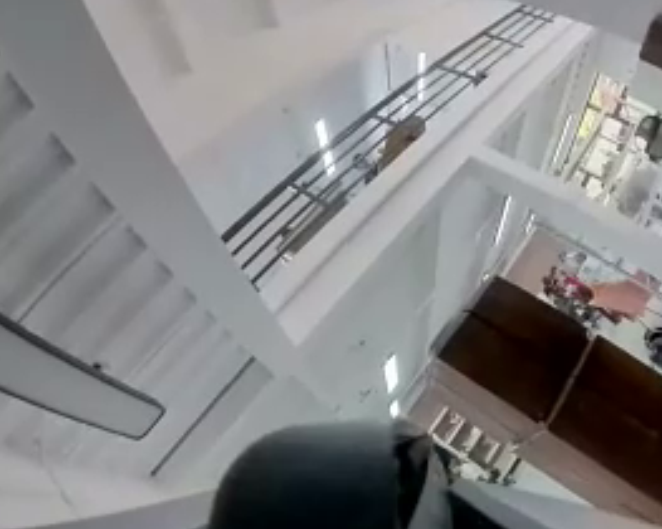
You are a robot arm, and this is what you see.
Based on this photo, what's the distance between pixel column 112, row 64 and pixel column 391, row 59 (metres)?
5.203 metres
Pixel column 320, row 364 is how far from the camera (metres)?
3.535 metres
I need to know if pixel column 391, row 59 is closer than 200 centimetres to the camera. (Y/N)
N
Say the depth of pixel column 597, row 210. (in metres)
2.789 metres
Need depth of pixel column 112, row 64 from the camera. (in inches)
38.0 inches
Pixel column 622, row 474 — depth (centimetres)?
31.7 centimetres
